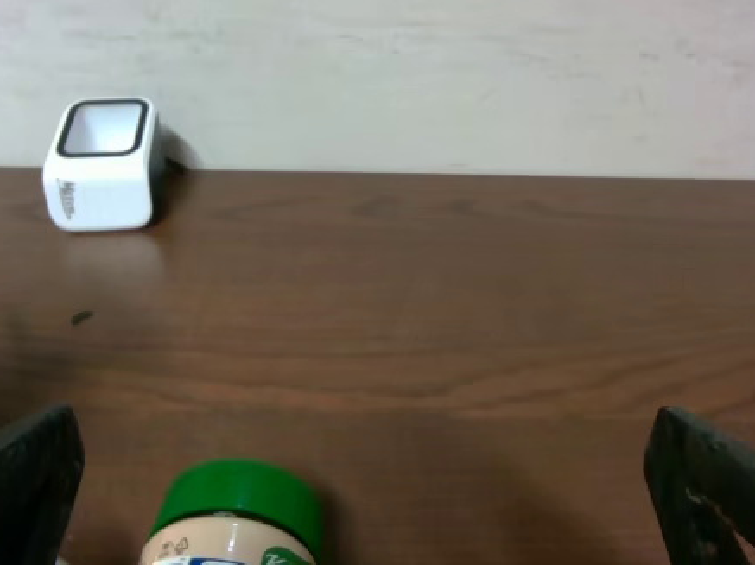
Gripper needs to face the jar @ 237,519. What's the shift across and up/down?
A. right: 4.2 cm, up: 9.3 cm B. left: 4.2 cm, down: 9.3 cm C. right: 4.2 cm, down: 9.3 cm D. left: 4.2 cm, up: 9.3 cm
B.
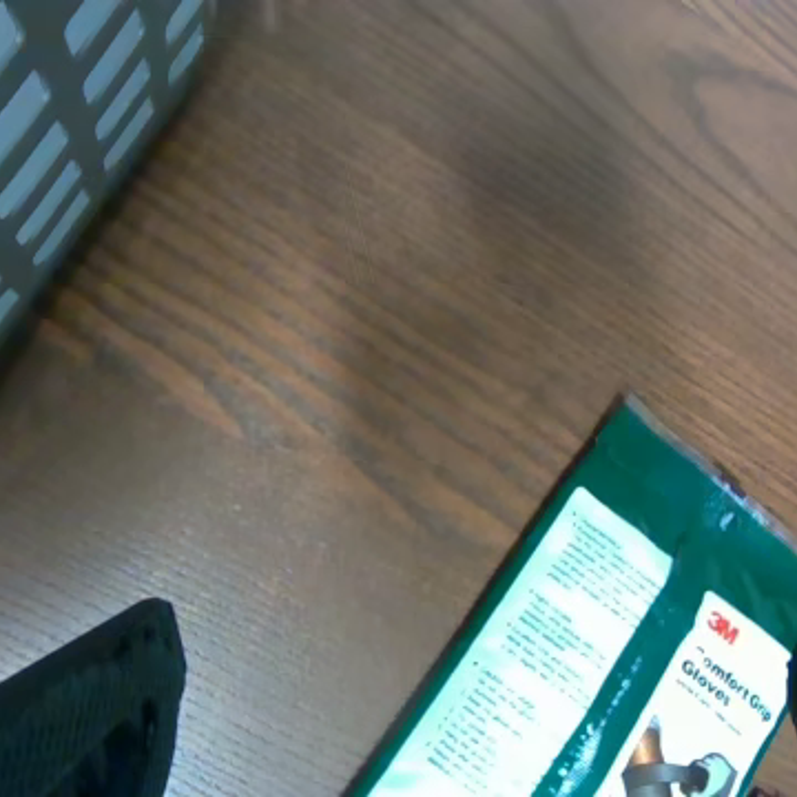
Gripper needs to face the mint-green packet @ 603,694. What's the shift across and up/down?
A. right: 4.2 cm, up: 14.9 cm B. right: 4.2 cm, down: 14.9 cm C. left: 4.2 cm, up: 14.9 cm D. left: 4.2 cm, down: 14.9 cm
B.
